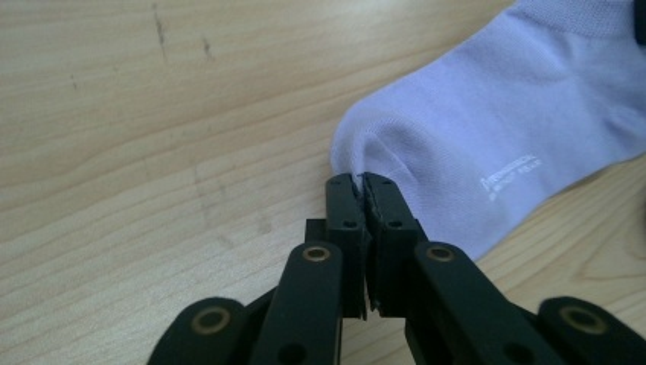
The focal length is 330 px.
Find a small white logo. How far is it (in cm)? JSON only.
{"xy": [494, 183], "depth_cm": 14.2}
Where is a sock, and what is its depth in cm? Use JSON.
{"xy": [517, 116], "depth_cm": 16.3}
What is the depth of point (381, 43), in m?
0.182
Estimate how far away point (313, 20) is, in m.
0.184
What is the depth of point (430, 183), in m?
0.127
